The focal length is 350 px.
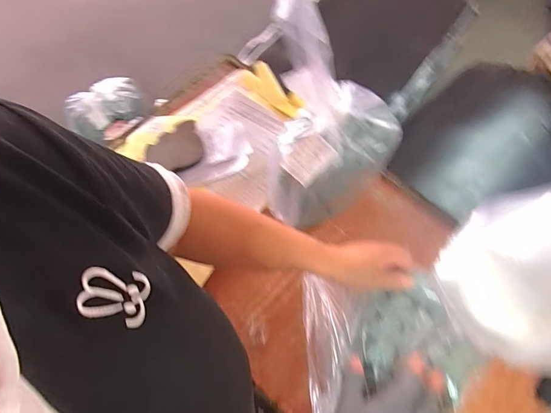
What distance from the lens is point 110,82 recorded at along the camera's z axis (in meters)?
1.39

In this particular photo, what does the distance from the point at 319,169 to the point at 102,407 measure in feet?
1.26

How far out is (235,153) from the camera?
71.3 centimetres

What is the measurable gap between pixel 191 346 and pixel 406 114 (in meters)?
1.31

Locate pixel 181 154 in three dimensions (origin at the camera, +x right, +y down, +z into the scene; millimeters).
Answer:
(-188, -104, 698)

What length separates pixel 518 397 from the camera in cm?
57.4

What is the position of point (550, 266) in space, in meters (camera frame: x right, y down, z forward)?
(0.183, 0.040, 0.235)

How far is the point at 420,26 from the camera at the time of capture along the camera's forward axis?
4.778ft

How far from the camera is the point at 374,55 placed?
1539mm

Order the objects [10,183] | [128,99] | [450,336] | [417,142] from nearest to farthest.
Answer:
1. [10,183]
2. [450,336]
3. [417,142]
4. [128,99]

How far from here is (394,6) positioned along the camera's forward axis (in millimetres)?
1467

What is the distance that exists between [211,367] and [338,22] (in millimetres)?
1596

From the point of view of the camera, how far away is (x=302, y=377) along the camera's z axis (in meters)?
0.57

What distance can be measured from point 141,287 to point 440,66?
1.45 meters

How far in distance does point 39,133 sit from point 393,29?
1604mm

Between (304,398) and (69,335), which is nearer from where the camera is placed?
(69,335)

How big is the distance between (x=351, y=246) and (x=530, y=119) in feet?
4.25

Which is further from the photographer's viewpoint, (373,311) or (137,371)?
(373,311)

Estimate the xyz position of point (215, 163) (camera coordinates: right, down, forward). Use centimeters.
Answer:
(-12.0, -8.8, 70.5)

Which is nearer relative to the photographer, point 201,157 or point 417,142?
point 201,157

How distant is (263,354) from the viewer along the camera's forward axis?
58.9 centimetres

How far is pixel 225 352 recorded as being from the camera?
25.3 cm

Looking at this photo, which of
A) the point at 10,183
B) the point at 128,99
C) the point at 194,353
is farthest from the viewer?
the point at 128,99
